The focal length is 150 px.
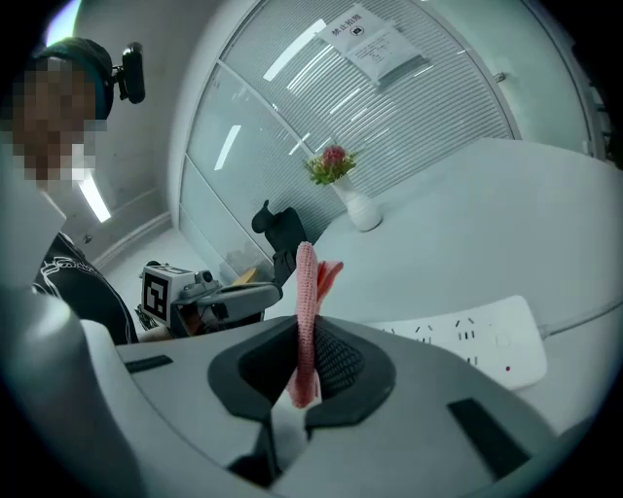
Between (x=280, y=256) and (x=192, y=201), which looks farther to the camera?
(x=192, y=201)

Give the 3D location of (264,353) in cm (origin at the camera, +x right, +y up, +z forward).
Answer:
(-2.3, -5.8, 6.5)

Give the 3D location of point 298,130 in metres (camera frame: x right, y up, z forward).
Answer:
(-0.065, 0.742, 0.816)

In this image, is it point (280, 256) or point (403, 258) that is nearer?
point (403, 258)

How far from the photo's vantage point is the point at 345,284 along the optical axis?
343 millimetres

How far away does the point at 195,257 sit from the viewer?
3006mm

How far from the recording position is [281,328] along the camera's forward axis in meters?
0.088

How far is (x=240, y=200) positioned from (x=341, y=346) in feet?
5.326

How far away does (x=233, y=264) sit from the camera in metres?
2.301

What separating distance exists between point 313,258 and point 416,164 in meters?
0.897

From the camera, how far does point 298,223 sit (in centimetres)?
102.5

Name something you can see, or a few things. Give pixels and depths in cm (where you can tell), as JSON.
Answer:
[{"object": "power strip", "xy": [467, 339]}, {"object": "pink cloth", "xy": [306, 312], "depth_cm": 9.8}]

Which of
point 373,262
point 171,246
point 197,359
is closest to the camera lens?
point 197,359

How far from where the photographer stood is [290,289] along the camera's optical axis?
0.538 m

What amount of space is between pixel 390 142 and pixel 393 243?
669mm

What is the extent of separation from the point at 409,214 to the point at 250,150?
4.053 feet

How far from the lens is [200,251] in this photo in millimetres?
2820

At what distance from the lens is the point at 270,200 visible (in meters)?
1.267
